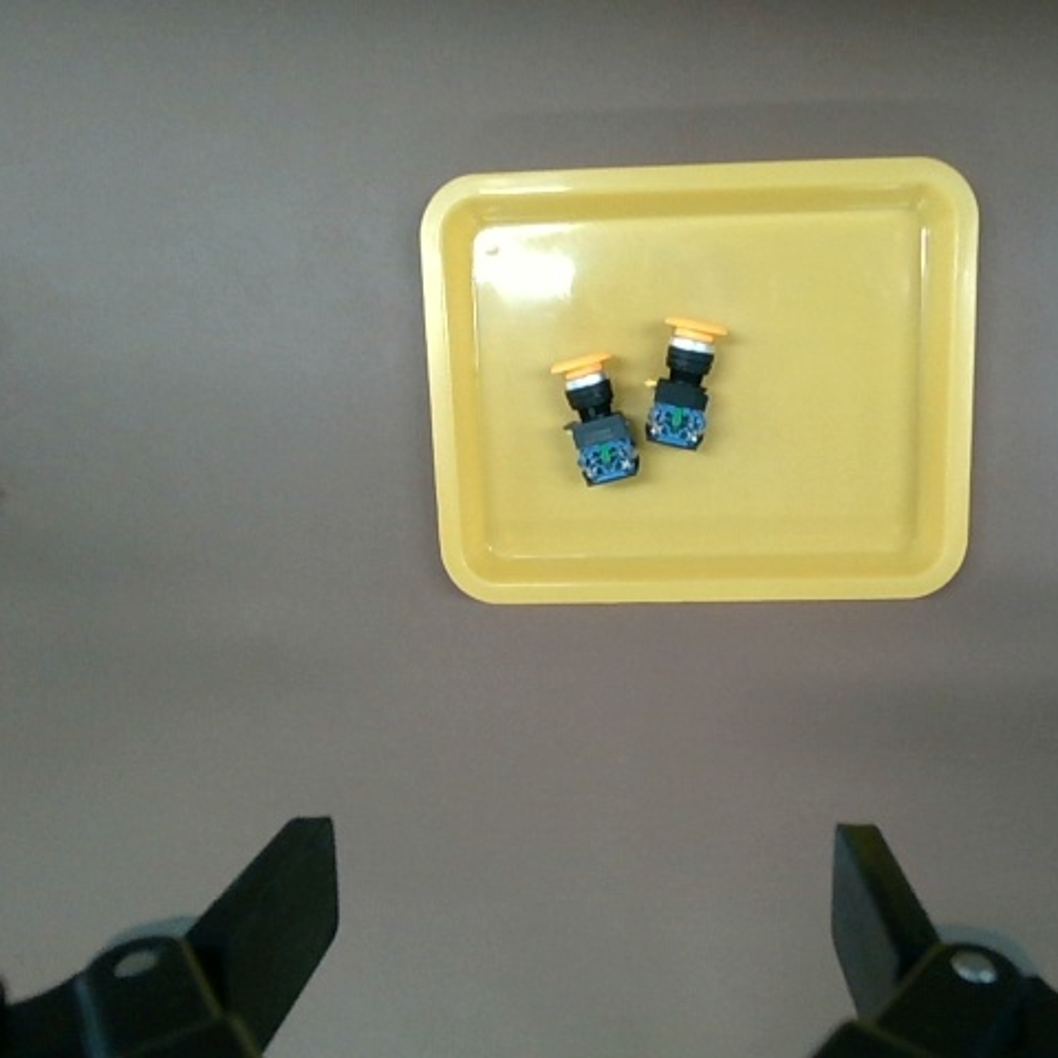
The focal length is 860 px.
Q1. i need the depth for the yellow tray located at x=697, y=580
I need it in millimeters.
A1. From where the picture was taken, the yellow tray located at x=697, y=580 is about 552mm away.

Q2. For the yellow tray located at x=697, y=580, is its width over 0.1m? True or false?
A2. True

